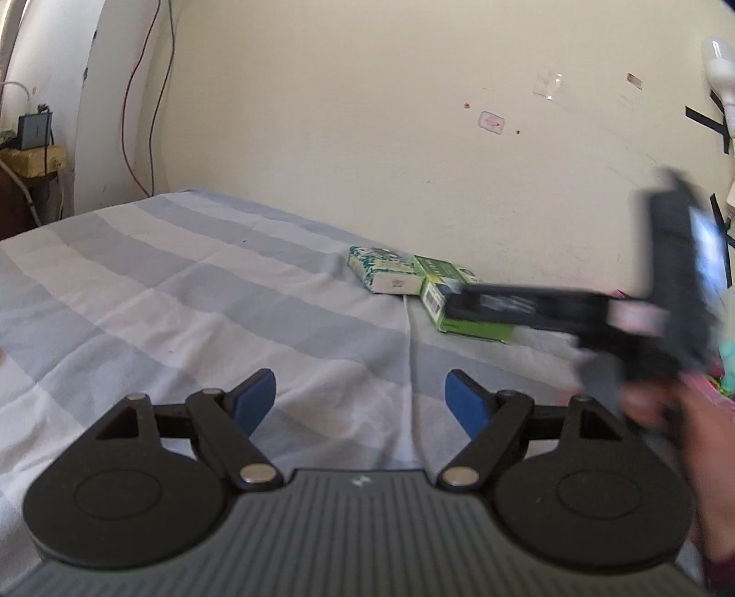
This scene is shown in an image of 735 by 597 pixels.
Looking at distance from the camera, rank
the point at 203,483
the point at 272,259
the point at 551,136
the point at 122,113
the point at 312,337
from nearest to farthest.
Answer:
the point at 203,483 < the point at 312,337 < the point at 272,259 < the point at 551,136 < the point at 122,113

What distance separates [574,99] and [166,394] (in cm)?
55.4

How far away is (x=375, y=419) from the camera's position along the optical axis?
0.184 m

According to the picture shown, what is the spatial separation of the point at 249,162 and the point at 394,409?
1.454 ft

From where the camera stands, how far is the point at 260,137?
46.8cm

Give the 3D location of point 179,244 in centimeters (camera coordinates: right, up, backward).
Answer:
(-18.0, 5.2, -31.1)

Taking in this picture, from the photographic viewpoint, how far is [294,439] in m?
0.158

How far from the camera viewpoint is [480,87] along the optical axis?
0.380 m

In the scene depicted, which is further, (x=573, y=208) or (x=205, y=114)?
(x=205, y=114)

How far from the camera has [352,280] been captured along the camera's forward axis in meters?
0.342

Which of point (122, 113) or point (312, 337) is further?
point (122, 113)

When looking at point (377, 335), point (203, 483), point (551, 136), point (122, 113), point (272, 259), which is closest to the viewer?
point (203, 483)

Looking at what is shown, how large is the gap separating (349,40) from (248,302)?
1.285 ft

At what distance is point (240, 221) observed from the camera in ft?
1.346

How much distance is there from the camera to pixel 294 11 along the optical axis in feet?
1.227

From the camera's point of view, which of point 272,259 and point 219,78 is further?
point 219,78

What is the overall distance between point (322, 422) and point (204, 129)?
0.511m

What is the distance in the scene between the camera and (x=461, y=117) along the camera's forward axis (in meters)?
0.403

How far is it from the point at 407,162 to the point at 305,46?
0.233m

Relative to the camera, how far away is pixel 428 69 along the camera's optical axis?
1.260 feet

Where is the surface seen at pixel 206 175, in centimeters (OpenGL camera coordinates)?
(-25.2, 20.0, -50.9)

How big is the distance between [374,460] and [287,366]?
0.079 metres

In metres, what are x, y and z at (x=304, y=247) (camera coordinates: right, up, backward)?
(-0.061, 0.054, -0.384)
